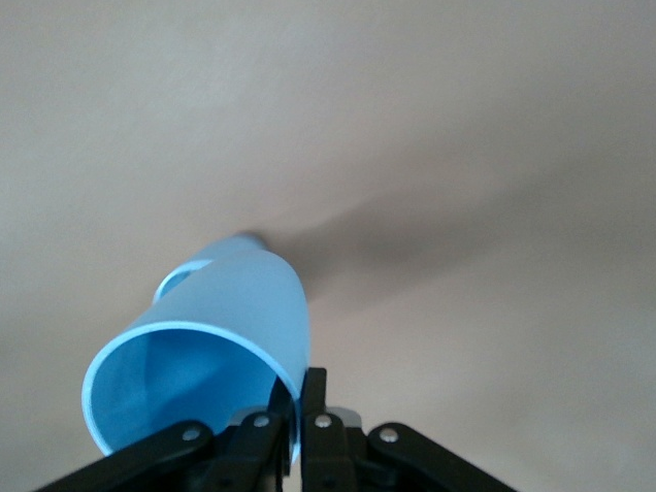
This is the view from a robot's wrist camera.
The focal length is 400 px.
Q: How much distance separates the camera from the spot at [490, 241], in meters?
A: 0.378
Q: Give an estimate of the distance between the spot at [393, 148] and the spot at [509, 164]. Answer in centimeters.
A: 10.5
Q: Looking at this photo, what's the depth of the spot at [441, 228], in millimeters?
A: 375
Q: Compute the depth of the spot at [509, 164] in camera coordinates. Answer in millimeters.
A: 354
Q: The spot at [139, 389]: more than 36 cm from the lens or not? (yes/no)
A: no
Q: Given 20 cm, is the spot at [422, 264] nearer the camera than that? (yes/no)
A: no
